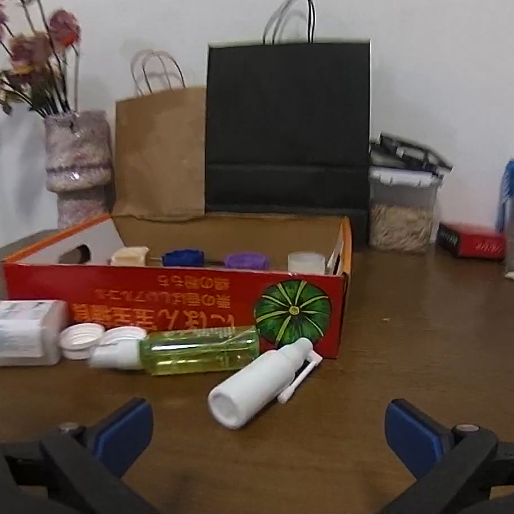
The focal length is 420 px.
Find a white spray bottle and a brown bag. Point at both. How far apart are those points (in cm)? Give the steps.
White spray bottle: pixel (265, 389), depth ≈ 26.1 cm
Brown bag: pixel (158, 153), depth ≈ 67.9 cm
Offset in the image plane ≈ 37.4 cm
Depth offset = 67.9 − 26.1 = 41.8 cm
Straight-line distance = √(offset in the image plane² + depth offset²) = √(37.4² + 41.8²) = 56.1 cm
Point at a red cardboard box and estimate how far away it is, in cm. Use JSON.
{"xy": [181, 293], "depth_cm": 32.8}
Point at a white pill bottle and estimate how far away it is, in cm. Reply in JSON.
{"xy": [18, 330], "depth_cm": 29.2}
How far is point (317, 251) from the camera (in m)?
0.524
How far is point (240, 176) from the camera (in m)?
0.623
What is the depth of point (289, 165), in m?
0.601
